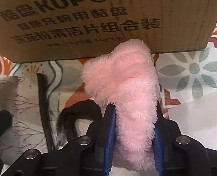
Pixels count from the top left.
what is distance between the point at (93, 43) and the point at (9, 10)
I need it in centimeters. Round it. Close to 8 centimeters.
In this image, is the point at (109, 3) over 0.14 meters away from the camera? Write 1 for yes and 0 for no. 0
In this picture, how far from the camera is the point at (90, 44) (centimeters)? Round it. Estimated at 16 centimeters.
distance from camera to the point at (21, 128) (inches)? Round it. Roughly 6 inches from the viewpoint.
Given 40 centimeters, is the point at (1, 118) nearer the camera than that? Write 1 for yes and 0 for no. 1
